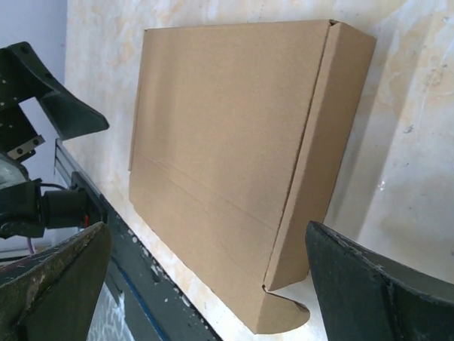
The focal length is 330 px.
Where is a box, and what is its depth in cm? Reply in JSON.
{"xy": [248, 90], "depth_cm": 17.6}
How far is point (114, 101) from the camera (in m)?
0.440
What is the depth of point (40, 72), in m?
0.314
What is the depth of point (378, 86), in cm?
15.1
